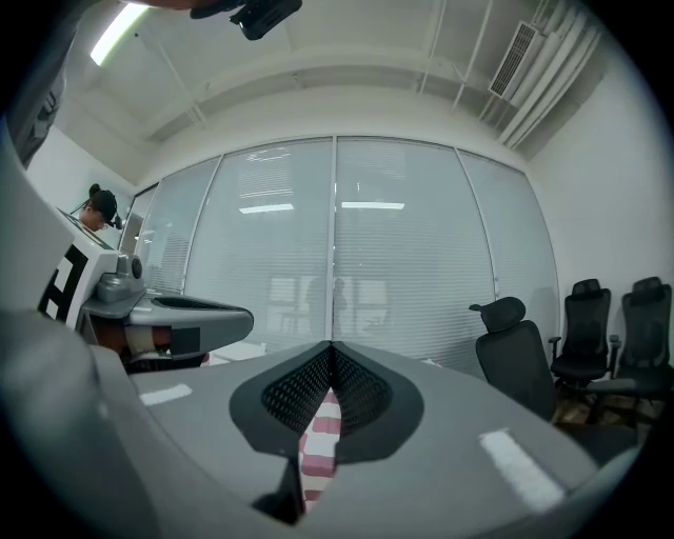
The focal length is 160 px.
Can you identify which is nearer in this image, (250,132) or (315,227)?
(315,227)

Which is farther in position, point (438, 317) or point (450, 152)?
point (450, 152)

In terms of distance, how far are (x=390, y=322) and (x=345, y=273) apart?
1.144 feet

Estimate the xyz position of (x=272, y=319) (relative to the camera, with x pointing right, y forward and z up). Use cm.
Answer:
(-35.1, 80.5, -28.5)

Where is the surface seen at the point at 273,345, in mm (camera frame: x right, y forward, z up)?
(-343, 774, -425)

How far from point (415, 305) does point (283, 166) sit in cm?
126.9

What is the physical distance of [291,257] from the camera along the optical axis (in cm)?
87.3

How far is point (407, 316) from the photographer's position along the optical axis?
0.779m

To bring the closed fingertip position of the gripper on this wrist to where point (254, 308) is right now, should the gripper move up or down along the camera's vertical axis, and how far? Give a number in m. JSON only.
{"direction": "down", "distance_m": 0.183}

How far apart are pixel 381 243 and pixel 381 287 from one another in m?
0.248

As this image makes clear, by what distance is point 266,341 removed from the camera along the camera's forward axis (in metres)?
0.780

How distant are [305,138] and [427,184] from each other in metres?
1.012

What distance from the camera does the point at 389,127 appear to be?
108.0 centimetres

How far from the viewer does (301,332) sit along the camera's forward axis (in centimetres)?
78.5

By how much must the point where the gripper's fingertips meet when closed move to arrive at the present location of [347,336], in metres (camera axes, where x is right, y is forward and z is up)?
(0.058, 0.666, -0.301)

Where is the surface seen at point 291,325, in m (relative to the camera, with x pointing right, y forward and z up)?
(-0.242, 0.794, -0.311)

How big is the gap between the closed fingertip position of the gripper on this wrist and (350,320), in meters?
0.722

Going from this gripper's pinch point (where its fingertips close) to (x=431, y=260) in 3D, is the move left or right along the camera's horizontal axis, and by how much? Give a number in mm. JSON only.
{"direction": "right", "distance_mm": 546}

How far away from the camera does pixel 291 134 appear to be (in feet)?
3.649

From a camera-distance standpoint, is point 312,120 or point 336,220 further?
point 312,120

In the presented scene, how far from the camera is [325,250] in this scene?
87.3cm

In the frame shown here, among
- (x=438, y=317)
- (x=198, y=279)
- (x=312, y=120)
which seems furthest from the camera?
(x=312, y=120)

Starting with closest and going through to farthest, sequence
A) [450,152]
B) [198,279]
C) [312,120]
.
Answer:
[198,279], [450,152], [312,120]

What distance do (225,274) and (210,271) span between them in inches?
5.65

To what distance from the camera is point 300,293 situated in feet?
2.718

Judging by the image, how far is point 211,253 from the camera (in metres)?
0.910

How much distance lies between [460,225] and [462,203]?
193 mm
